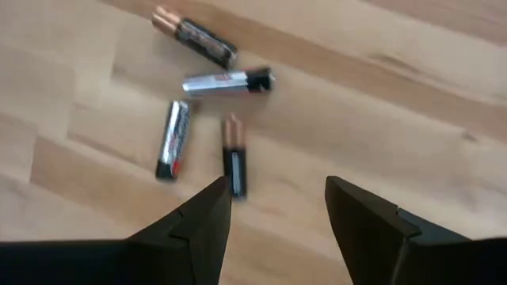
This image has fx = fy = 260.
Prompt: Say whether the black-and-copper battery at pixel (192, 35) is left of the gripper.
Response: yep

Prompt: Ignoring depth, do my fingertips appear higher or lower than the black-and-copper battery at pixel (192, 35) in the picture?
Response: The fingertips are lower in the picture.

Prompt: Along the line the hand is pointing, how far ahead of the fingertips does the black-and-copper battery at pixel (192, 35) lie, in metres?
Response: 0.052 metres along the approach axis.

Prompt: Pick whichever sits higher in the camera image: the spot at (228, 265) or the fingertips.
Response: The fingertips are higher in the camera image.

